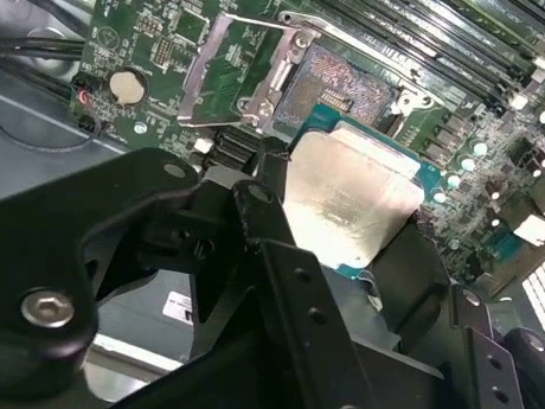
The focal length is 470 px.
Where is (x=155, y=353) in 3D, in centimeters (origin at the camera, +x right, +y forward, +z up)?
(-4.9, 19.8, -6.3)

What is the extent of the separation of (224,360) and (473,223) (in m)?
0.289

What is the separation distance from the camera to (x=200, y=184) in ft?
0.379

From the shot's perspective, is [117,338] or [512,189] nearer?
[117,338]

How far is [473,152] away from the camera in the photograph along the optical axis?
0.286 m

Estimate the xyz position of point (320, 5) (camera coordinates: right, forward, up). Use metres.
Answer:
(0.026, 0.254, 0.106)

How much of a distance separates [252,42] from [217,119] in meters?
0.053

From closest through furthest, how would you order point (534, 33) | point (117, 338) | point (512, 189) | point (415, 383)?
1. point (415, 383)
2. point (117, 338)
3. point (534, 33)
4. point (512, 189)

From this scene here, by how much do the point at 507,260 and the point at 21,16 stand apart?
349 millimetres

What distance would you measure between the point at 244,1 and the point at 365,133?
159mm

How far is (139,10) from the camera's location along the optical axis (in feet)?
0.881

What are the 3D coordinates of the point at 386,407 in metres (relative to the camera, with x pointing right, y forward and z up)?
(0.019, 0.075, -0.033)

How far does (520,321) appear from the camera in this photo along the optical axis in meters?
0.283

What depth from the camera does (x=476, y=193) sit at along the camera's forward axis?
0.307 metres

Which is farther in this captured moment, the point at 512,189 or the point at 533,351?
the point at 512,189

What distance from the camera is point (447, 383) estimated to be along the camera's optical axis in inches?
3.45

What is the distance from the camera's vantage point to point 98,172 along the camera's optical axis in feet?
0.302

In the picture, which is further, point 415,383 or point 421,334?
point 421,334

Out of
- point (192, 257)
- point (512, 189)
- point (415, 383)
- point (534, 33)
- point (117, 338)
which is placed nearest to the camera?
point (415, 383)

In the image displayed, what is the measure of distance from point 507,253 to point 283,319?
0.965 ft

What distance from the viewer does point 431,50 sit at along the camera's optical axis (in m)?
0.260

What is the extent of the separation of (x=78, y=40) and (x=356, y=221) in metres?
0.231

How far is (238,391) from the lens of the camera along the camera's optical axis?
2.63 inches
